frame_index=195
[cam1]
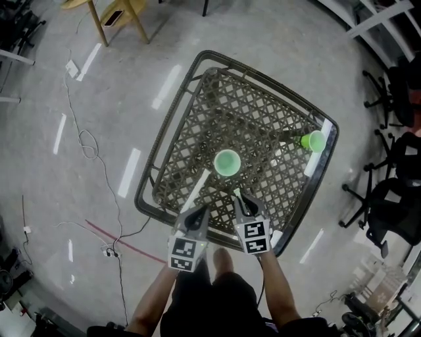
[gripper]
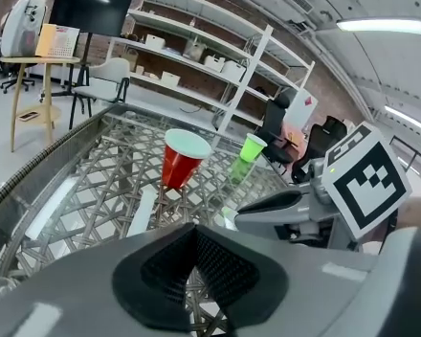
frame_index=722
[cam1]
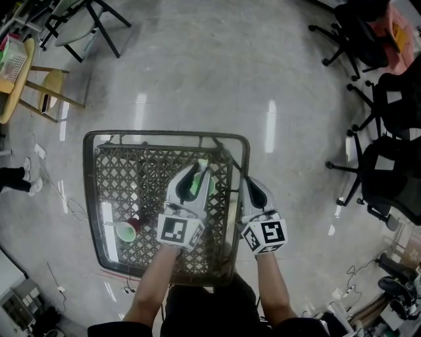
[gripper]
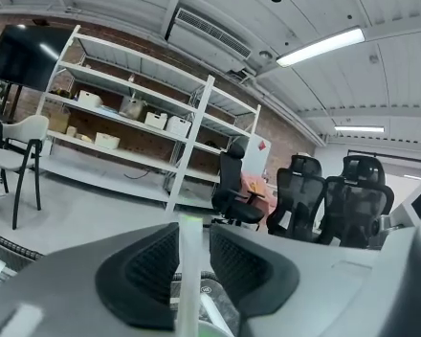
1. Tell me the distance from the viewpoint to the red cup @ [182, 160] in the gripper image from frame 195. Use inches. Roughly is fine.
8 inches
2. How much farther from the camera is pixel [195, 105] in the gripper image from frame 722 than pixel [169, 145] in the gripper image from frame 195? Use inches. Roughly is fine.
86 inches
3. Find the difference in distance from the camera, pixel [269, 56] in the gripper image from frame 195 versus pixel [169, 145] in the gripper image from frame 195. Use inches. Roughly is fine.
81 inches
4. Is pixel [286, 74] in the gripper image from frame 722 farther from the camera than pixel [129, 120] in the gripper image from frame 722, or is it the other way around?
Pixel [286, 74] in the gripper image from frame 722
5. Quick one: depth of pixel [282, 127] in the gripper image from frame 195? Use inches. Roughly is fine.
92 inches
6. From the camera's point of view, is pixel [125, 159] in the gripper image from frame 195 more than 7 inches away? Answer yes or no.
Yes
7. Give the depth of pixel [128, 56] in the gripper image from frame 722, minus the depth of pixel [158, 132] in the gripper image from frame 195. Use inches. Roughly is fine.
38 inches
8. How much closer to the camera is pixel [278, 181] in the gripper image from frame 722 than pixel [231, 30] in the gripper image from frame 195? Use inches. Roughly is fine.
16 inches
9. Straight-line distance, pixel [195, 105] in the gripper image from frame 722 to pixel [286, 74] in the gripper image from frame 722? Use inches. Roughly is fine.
76 inches
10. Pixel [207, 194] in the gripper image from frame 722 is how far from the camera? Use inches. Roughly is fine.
114 inches
